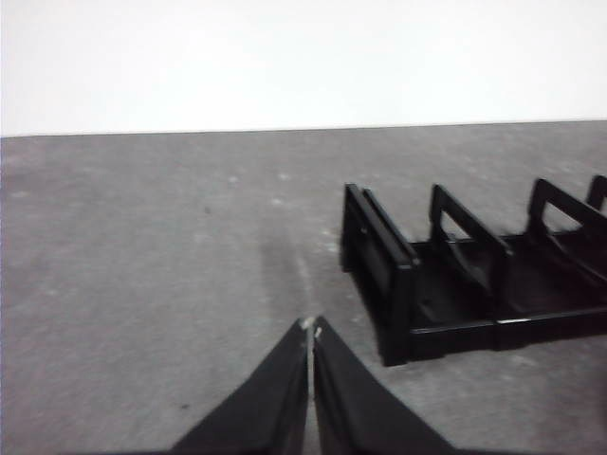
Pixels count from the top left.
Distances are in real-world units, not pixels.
- distance between the spot at (224, 178) and the spot at (369, 182): 7.2 inches
- farthest of the spot at (65, 409) and the spot at (465, 167): the spot at (465, 167)
- depth at the spot at (223, 35): 25.3 inches
- dist the spot at (584, 185) to the spot at (223, 35): 21.2 inches
